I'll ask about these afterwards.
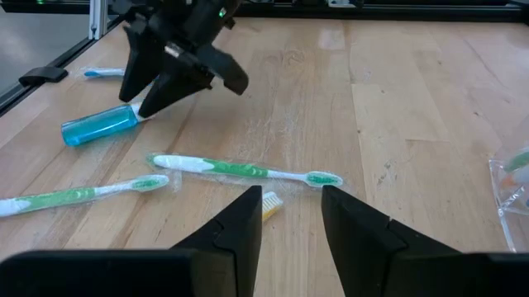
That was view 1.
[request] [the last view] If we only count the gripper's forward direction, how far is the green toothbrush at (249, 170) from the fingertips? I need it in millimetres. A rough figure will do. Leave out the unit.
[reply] 125
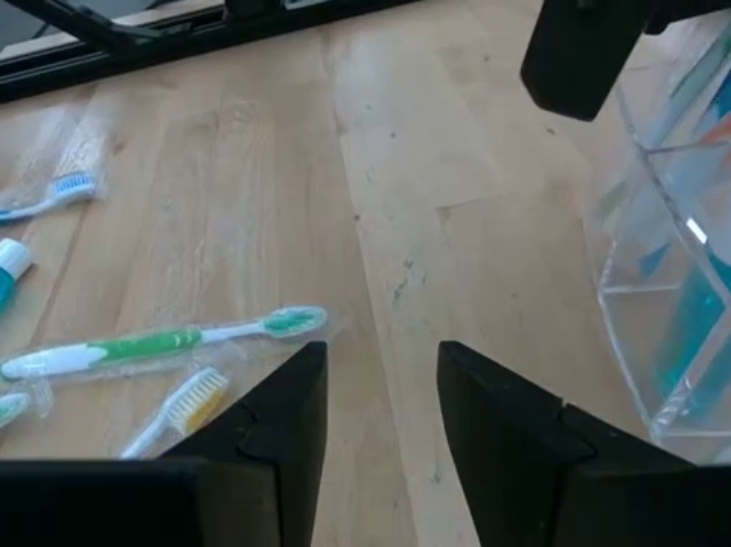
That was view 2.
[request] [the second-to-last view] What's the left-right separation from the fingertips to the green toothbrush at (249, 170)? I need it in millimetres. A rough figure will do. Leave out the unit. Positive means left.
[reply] +26
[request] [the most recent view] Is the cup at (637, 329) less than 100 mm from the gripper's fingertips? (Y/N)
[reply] N
